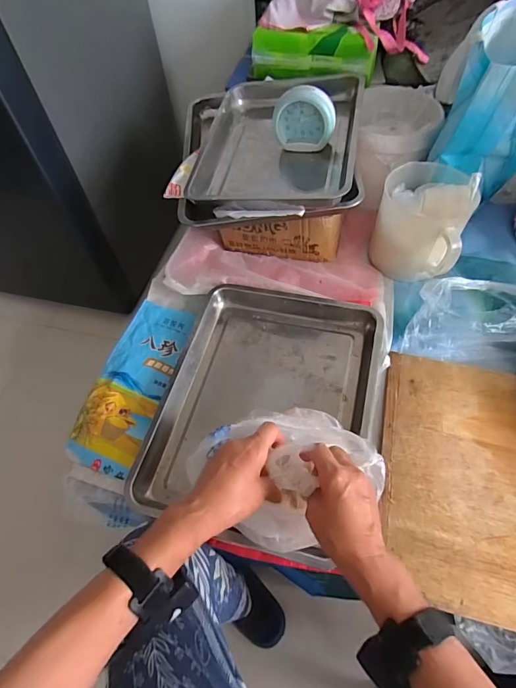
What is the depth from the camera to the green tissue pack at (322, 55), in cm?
86.2
